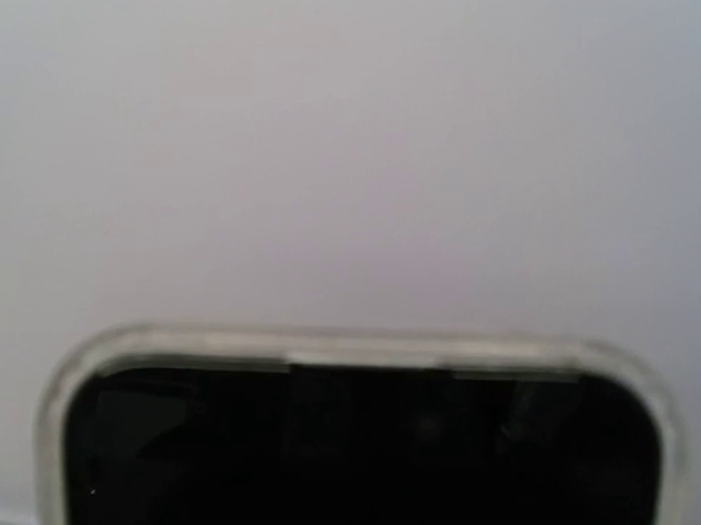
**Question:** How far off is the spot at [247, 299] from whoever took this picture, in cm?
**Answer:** 38.0cm

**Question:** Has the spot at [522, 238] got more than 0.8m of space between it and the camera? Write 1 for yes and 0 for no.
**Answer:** 0

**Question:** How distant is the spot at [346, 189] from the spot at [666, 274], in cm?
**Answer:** 16.9cm

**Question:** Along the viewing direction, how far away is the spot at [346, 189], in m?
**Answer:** 0.354m

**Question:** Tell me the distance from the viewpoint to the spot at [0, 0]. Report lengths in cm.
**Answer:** 32.1cm

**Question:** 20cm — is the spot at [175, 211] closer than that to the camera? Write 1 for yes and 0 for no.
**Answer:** 0

